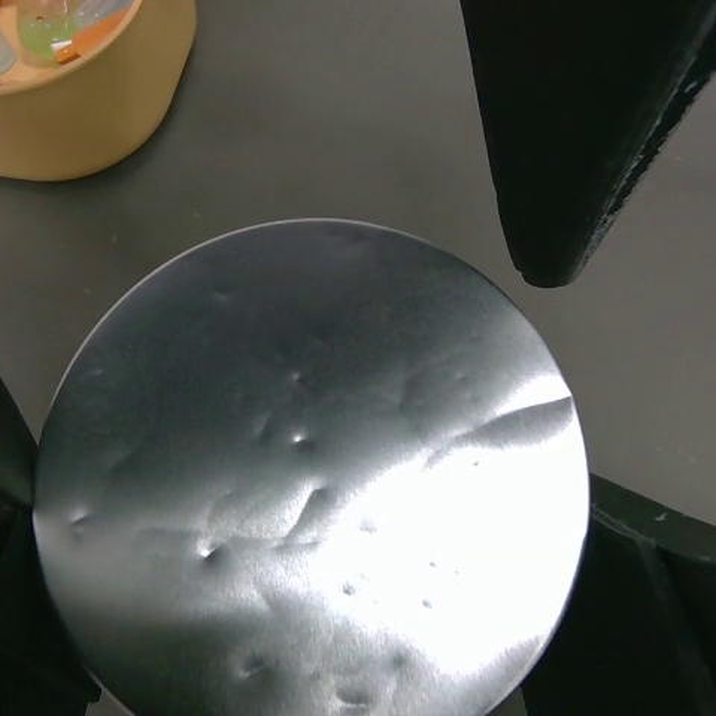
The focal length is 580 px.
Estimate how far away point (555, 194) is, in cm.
8.9
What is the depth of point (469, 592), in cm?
7.6
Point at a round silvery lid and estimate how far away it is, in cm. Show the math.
Pixel: (309, 507)
Opposite edges: (38, 468), (586, 468)
Size in the image = 586 - 38 = 548 px
Physical size ≈ 7.8 cm
Depth = focal length * physical size / size in the image = 580 * 7.8 / 548 = 8.3 cm
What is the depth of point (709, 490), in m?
0.144
